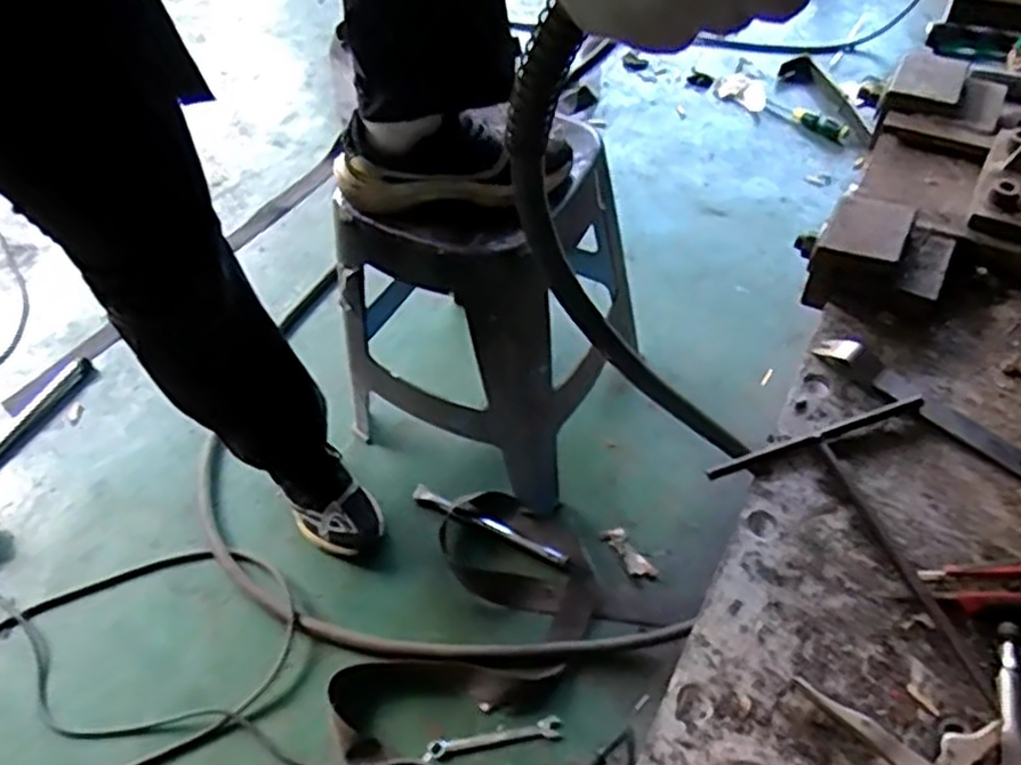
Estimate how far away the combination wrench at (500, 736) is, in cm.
103.4
